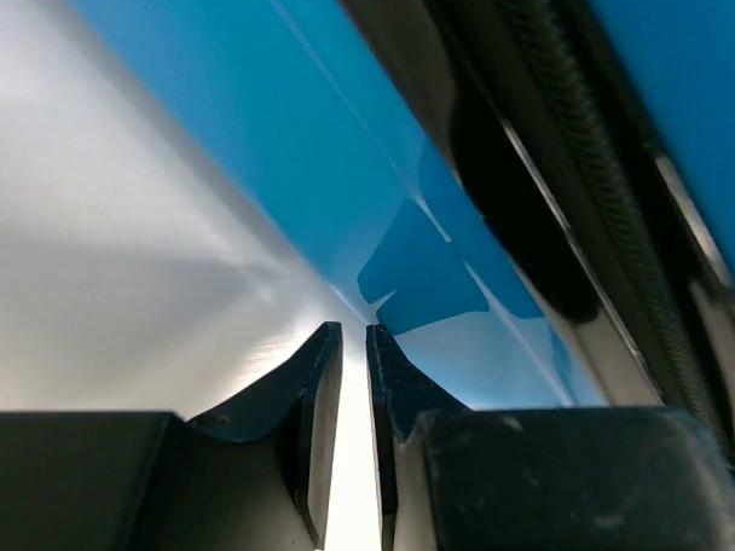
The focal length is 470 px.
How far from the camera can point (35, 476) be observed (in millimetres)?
31

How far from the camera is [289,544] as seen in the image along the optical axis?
7.8 centimetres

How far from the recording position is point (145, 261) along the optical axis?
132 mm

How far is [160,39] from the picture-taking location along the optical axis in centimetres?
11.0

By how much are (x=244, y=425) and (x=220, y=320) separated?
80mm

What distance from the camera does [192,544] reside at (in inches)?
1.73

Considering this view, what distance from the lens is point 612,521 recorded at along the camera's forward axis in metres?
0.028

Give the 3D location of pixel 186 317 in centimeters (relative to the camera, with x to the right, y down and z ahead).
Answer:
(-5.3, 1.2, 13.9)

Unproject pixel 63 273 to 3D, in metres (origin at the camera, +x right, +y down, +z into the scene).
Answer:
(-0.078, 0.000, 0.120)

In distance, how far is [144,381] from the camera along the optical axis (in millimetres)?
132

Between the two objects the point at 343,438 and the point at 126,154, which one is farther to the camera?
the point at 343,438

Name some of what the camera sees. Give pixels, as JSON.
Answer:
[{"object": "zipper track", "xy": [584, 163]}]

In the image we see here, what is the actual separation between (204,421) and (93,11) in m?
0.100

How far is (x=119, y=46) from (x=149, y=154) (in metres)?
0.028

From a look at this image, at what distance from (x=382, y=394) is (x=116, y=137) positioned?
0.101 meters

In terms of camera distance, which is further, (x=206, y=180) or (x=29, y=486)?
(x=206, y=180)

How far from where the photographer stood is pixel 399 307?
0.478 ft
